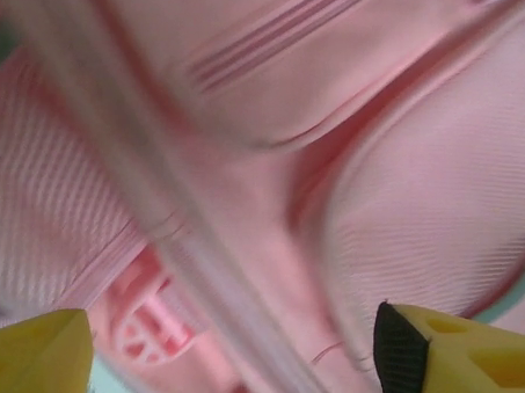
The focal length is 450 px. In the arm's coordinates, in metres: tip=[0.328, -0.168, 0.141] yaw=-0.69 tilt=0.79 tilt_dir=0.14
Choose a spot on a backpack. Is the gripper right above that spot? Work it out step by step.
Backpack: at (221, 119)
Where the gripper would land: (122, 284)
Offset right in the image ~ 0.020 m
Offset up in the image ~ 0.051 m
Image right, in the arm's axes = (cos(yaw), sin(yaw)) = (cos(-0.69), sin(-0.69)) = (0.771, -0.637)
Image up, in the arm's axes = (-sin(yaw), cos(yaw)) = (0.637, 0.771)
Move = offset right * image right + offset up * image up = 0.020 * (0.771, -0.637) + 0.051 * (0.637, 0.771) = (0.048, 0.027) m
Goal = tip + move = (0.328, -0.168) + (0.048, 0.027) = (0.376, -0.141) m
Distance to move = sqrt(0.048**2 + 0.027**2) = 0.055 m
Lined up (within 0.02 m)? 0.055 >= 0.02, so no
